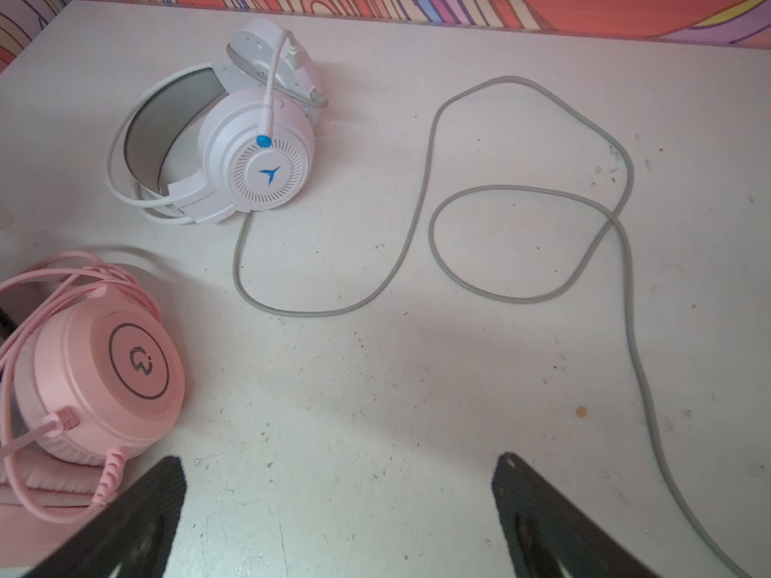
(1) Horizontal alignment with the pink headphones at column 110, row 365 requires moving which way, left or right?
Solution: left
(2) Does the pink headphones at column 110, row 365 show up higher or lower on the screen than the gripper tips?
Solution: higher
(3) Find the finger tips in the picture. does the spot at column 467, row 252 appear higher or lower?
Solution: higher
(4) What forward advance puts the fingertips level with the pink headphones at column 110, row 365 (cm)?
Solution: 9 centimeters
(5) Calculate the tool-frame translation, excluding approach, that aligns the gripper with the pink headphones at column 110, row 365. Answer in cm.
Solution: 13 centimeters left, 4 centimeters down
